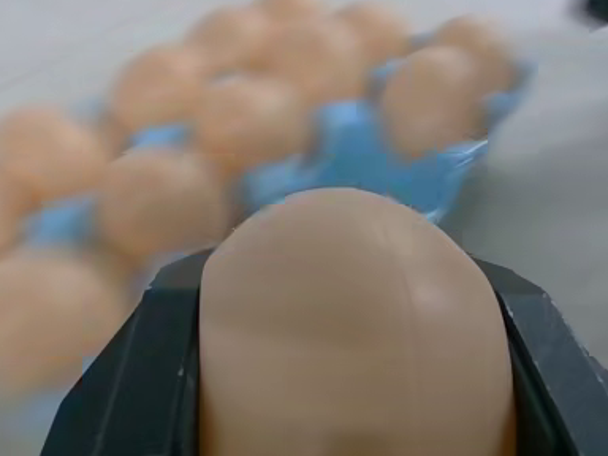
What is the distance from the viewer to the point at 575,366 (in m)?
0.066

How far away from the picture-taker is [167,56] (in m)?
0.240

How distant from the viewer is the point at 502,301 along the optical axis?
2.95 inches

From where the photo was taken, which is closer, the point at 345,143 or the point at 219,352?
the point at 219,352

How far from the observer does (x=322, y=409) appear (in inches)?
2.43

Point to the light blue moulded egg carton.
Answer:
(371, 157)

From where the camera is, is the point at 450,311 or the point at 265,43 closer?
the point at 450,311

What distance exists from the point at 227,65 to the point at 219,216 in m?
0.086

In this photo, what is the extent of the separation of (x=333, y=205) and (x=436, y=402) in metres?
0.025

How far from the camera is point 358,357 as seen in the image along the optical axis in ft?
0.205

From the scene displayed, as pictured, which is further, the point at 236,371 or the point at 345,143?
the point at 345,143

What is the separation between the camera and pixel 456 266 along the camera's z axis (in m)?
0.071

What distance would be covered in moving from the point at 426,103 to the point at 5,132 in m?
0.143

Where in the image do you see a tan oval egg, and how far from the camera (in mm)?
[352,387], 62 mm

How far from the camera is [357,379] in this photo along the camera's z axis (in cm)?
6.2

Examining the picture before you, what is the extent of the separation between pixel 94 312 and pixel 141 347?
90 mm

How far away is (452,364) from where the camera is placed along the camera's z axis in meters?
0.063

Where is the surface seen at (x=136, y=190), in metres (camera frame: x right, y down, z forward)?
(-0.047, -0.011, 0.175)

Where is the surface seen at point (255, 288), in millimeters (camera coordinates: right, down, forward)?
(-5, 7, 68)
